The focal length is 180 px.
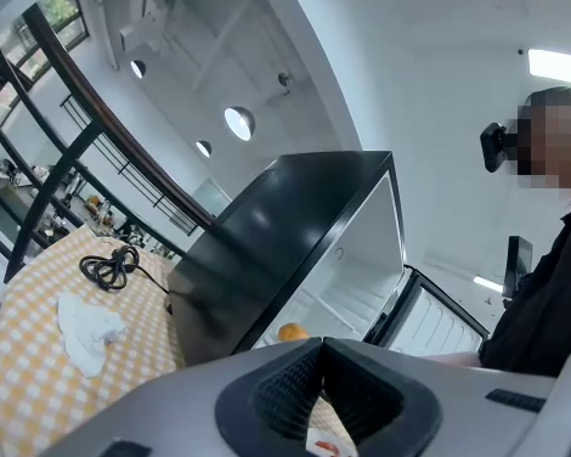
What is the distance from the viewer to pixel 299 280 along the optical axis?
221 millimetres

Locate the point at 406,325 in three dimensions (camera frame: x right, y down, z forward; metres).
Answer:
(0.342, 0.279, 0.412)

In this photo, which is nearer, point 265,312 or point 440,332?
point 265,312

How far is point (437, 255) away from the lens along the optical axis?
324.9cm

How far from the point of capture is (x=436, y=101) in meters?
1.556

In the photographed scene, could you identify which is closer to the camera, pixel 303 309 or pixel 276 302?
pixel 276 302

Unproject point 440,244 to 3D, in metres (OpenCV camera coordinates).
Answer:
(3.231, 0.291, 3.013)

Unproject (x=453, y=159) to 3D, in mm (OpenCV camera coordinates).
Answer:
(2315, -1055, 1879)

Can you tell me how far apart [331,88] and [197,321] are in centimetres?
150.0

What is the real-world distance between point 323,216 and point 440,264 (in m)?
4.798

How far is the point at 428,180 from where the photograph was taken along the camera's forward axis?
2389 mm

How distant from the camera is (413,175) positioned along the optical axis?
2164 millimetres

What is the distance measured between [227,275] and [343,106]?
1411 mm

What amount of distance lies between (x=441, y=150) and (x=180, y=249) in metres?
3.131

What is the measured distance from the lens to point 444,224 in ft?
8.733

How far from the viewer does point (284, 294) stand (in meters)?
0.213

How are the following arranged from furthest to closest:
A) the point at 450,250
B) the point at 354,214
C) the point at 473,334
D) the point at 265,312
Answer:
1. the point at 450,250
2. the point at 473,334
3. the point at 354,214
4. the point at 265,312

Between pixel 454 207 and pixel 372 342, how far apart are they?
327.6cm

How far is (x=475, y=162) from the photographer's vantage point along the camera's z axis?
1640mm

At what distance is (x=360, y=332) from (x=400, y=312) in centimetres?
13.1

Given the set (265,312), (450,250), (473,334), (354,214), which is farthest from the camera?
(450,250)

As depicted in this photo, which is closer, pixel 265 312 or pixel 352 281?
pixel 265 312

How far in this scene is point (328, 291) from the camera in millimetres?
593
